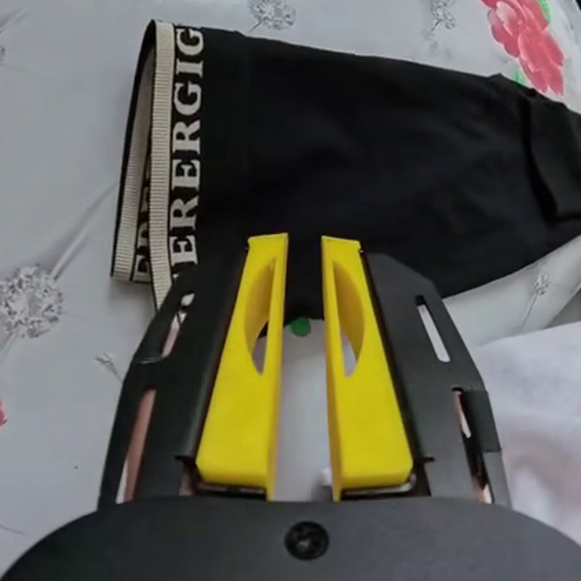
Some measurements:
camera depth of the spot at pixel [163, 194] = 185 mm
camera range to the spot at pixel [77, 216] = 191 mm
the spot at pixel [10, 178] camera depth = 173 mm
